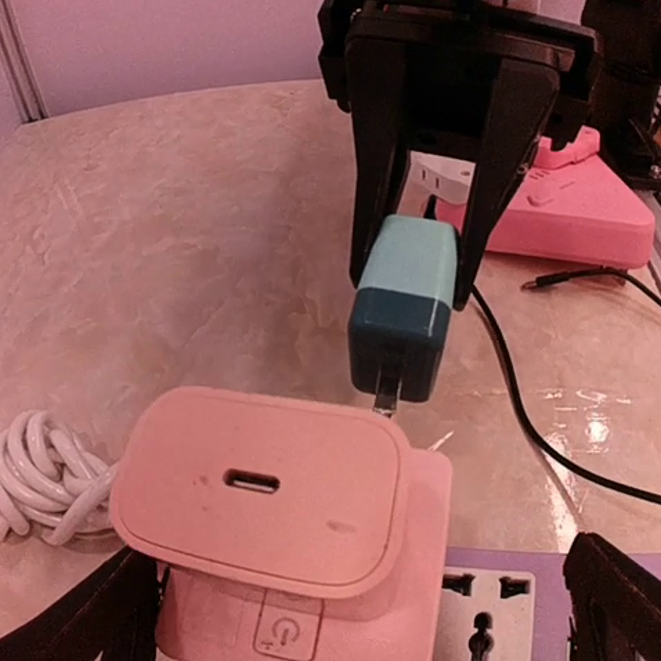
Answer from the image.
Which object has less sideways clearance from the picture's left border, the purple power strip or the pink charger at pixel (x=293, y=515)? the pink charger
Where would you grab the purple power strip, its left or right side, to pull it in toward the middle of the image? left
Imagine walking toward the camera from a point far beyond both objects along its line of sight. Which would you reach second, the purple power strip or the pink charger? the pink charger
